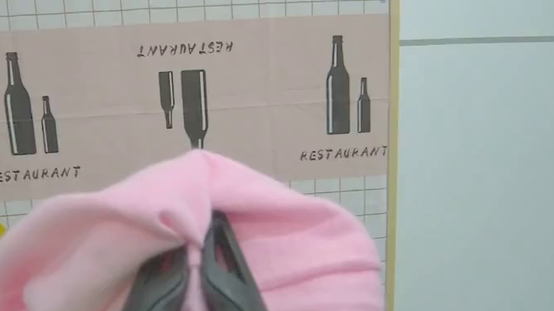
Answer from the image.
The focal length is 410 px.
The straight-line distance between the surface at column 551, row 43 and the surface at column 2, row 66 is 121.6 centimetres.
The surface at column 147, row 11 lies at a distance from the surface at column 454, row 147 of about 78.0 centimetres.
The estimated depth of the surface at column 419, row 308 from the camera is 111.1 centimetres.
